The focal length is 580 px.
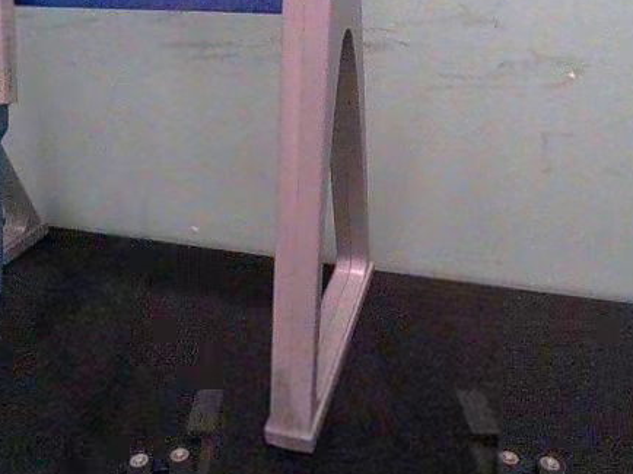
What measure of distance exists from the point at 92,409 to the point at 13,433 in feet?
0.133

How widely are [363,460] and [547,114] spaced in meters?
0.233

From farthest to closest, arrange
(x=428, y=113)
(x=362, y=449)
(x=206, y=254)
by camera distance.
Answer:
(x=206, y=254), (x=428, y=113), (x=362, y=449)

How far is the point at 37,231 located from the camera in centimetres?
47.6

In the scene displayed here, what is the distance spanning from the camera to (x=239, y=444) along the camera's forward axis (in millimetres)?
297

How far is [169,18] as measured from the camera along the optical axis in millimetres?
391

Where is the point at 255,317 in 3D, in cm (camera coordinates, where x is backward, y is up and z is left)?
(-38.6, -5.4, 4.1)

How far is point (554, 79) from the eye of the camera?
345mm

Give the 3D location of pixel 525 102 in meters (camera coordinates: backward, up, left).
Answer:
(-0.356, 0.084, -0.130)

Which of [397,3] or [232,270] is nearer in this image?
[397,3]

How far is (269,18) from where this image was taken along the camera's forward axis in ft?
1.229

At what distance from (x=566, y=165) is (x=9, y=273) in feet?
1.343

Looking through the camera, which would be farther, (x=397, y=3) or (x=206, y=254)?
(x=206, y=254)

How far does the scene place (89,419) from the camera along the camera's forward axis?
0.313 m

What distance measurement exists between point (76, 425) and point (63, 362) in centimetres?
5.6

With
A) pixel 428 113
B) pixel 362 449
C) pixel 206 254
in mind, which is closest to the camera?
pixel 362 449

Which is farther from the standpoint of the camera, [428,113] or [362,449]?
[428,113]

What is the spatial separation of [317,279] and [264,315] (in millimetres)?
131

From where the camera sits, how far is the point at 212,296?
1.336 ft

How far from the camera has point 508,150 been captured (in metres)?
0.373

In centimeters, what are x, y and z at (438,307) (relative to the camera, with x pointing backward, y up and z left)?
(-39.1, -4.7, -8.3)

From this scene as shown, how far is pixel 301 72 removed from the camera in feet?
0.789

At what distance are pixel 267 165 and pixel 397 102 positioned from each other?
10.8cm
